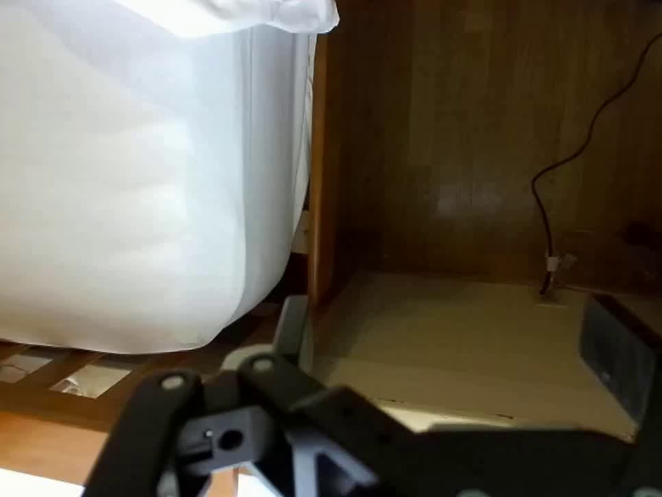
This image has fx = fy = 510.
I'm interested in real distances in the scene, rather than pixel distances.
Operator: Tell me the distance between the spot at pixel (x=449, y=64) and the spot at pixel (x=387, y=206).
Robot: Approx. 1.3 feet
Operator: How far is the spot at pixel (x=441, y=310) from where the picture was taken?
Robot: Approx. 3.5 feet
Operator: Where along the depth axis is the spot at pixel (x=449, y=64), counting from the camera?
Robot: Approx. 4.0 feet
